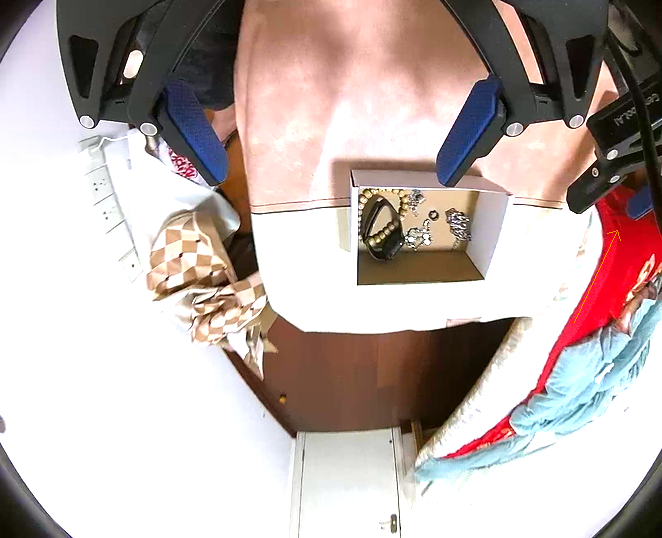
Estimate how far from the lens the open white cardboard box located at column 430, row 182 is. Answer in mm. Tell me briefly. It's about 240 mm away.
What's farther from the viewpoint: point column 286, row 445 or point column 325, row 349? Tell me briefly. That would be point column 286, row 445.
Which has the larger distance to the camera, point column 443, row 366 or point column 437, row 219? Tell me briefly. Point column 443, row 366 is deeper.
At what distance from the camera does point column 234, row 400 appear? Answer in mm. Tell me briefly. Depth: 1096 mm.
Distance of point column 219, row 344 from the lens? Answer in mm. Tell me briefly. Looks like 897 mm.
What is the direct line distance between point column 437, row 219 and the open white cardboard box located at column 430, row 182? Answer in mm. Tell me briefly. About 89 mm.
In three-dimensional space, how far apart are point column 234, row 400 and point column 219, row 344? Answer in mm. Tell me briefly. It's about 445 mm.
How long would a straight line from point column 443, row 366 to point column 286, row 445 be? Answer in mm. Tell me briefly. They're about 1439 mm apart.
